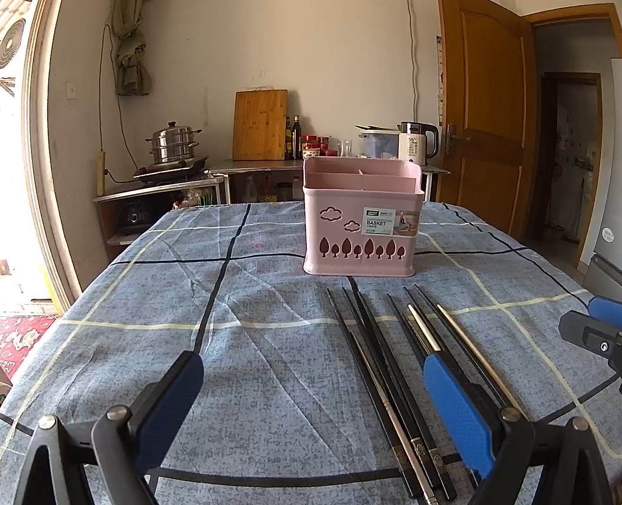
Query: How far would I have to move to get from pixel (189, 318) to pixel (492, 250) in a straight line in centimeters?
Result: 47.0 cm
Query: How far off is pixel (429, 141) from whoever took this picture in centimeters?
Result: 125.9 cm
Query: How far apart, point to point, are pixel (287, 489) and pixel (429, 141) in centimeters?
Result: 146.5 cm
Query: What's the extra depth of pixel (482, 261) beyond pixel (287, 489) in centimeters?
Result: 26.8 cm
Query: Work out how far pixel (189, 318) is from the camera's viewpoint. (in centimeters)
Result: 26.4 cm
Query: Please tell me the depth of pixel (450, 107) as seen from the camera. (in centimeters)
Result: 125.8 cm
